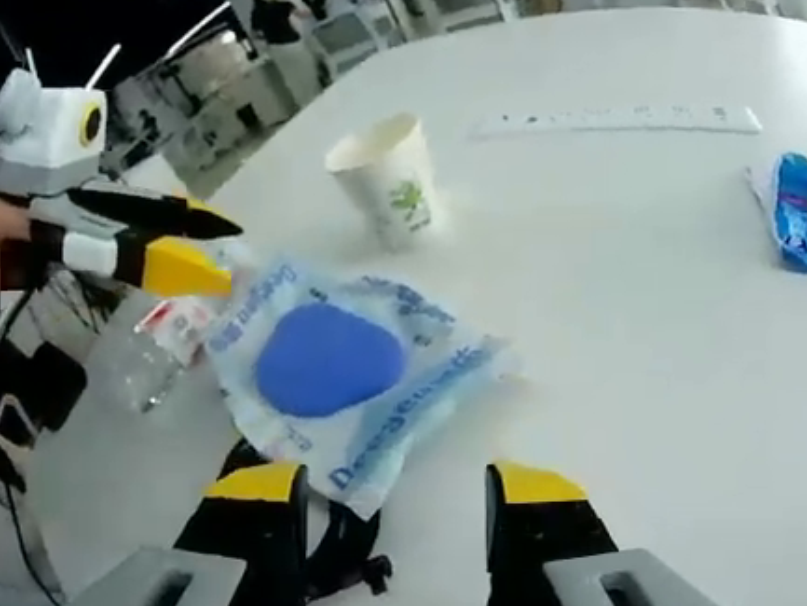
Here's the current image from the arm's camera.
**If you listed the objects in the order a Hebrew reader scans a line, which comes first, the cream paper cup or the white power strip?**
the white power strip

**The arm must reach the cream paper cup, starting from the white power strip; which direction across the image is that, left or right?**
left

